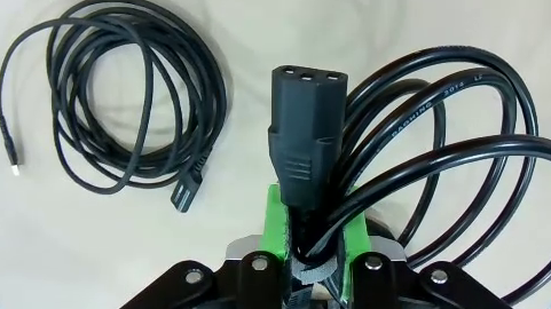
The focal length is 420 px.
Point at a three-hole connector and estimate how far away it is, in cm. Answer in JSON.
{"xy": [301, 126], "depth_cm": 11.9}
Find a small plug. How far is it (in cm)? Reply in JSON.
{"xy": [187, 191], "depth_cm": 29.1}
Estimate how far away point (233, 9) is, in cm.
25.0
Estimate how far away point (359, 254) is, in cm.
10.7
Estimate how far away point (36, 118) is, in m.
0.28
